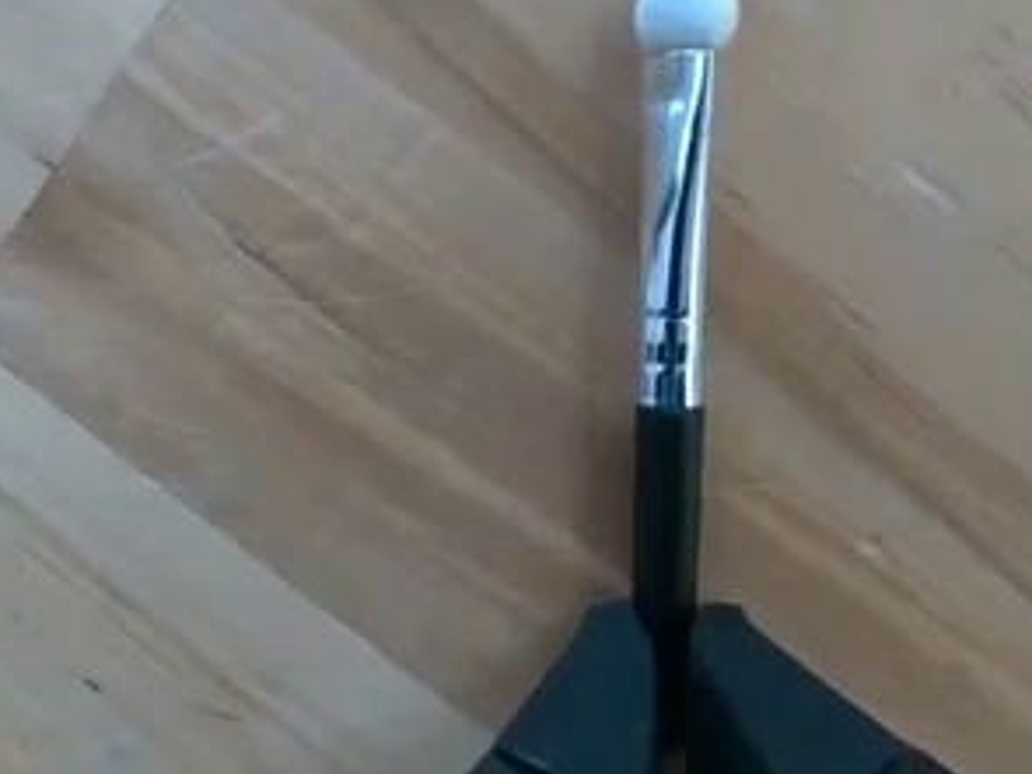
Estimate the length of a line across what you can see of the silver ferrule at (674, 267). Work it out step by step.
Real size ≈ 2.8 cm
Endpoints: (671, 408), (679, 51)
Apparent size = sqrt((679 - 671)^2 + (408 - 51)^2) = 357 px
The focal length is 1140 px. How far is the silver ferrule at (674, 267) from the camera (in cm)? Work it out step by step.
Distance from the camera = focal length * real size / apparent size = 1140 * 2.8 / 357 = 8.9 cm
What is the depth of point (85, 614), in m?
0.104
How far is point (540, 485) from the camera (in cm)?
9.9
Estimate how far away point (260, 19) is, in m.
0.091
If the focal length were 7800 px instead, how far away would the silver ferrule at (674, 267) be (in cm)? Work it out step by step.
Distance from the camera = focal length * real size / apparent size = 7800 * 2.8 / 357 = 61.2 cm
